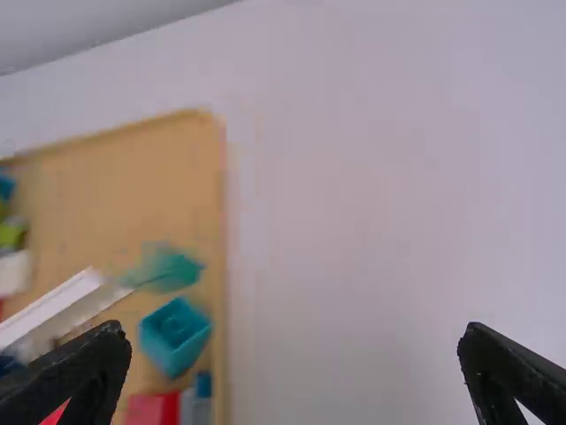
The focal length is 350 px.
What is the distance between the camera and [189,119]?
0.960 feet

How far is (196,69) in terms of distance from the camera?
1.040 ft

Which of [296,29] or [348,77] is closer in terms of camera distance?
[348,77]

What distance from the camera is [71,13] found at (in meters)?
0.365

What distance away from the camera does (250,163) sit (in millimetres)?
264

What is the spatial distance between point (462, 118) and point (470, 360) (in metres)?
0.189

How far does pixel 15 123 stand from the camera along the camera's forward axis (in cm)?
36.1

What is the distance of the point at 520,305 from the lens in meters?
0.186

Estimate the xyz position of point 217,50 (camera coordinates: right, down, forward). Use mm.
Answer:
(-67, -153, 318)

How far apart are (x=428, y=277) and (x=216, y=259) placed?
0.454 feet

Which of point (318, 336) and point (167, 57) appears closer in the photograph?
point (318, 336)

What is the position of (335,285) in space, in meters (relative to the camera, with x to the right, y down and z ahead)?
(0.028, 0.043, 0.215)

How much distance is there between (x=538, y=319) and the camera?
181 millimetres

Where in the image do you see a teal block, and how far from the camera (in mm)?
[176, 336], 204 mm

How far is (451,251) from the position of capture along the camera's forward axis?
0.671 feet

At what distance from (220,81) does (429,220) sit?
0.211 meters

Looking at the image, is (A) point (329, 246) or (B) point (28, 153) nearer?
(A) point (329, 246)

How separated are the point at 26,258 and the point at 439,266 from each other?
305 mm
